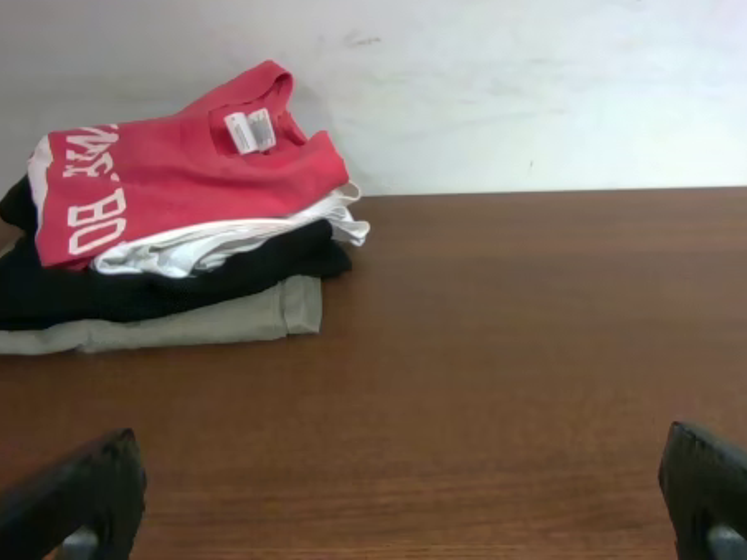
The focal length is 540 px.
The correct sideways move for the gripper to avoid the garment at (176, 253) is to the right.
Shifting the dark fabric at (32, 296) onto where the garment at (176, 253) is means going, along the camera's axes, 4 inches right, 1 inch up and 1 inch forward.
